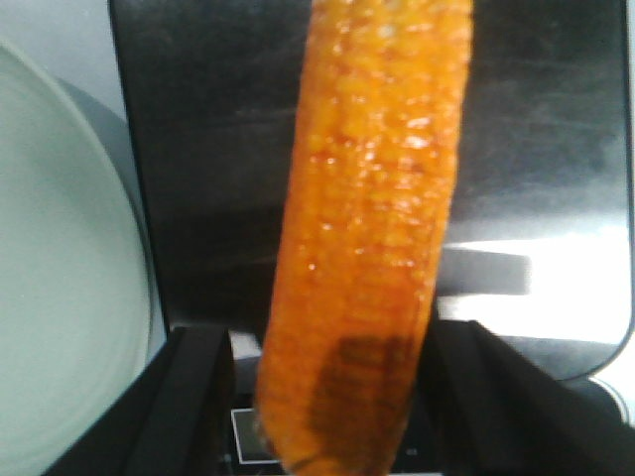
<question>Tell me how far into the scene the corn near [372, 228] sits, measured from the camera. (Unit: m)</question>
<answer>Around 0.099 meters.</answer>
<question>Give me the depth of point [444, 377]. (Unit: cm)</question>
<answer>Close to 9.8 centimeters.</answer>
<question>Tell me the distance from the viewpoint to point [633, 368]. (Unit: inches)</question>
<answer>About 6.0 inches.</answer>
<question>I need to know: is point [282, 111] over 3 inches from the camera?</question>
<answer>yes</answer>
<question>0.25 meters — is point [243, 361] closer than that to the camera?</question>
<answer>yes</answer>
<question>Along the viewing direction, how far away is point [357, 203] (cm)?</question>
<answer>I'd say 9.8 centimeters.</answer>
